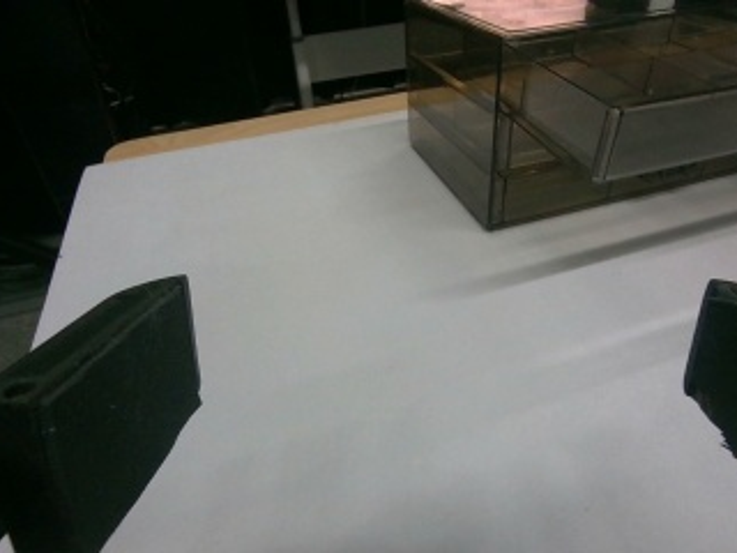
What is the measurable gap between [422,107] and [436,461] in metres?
0.240

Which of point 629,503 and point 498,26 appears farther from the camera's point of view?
point 498,26

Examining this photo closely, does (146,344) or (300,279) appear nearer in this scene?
(146,344)

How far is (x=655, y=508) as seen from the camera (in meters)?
0.160

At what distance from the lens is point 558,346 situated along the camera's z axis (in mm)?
218

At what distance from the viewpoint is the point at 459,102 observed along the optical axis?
0.932 feet

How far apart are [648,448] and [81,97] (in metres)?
1.504

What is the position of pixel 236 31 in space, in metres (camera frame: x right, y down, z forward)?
(-0.434, -0.808, 1.664)

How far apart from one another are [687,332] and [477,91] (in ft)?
0.514

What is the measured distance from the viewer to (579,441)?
18.1 cm

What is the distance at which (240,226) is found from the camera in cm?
31.8

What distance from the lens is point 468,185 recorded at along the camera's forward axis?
299 mm

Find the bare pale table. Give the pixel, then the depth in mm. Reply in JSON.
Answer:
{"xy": [390, 346], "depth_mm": 228}

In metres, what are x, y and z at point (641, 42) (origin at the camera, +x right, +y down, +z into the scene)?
(0.144, -0.123, 0.255)

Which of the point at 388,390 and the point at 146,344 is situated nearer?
the point at 146,344

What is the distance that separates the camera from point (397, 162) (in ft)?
1.208

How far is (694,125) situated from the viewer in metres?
0.187

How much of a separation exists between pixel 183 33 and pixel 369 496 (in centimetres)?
178.4
